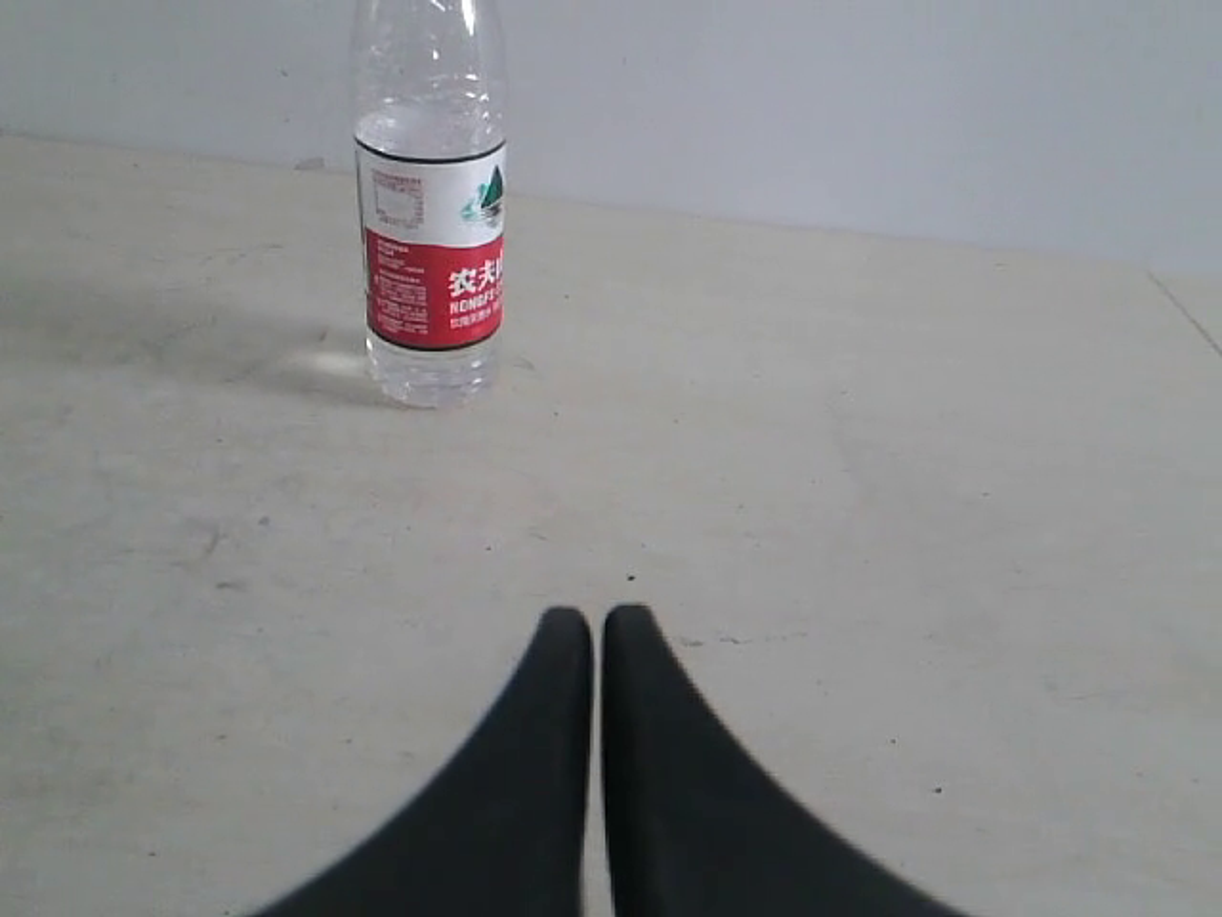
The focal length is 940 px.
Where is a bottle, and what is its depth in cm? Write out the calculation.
Location: (430, 86)
Edge pixels: (359, 203), (503, 203)
Span in pixels = 503 - 359 = 144 px
Real span: about 6.1 cm
Depth = focal length * real span / span in pixels = 940 * 6.1 / 144 = 39.8 cm
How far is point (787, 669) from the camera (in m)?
0.349
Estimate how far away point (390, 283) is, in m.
0.423
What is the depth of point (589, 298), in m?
0.563
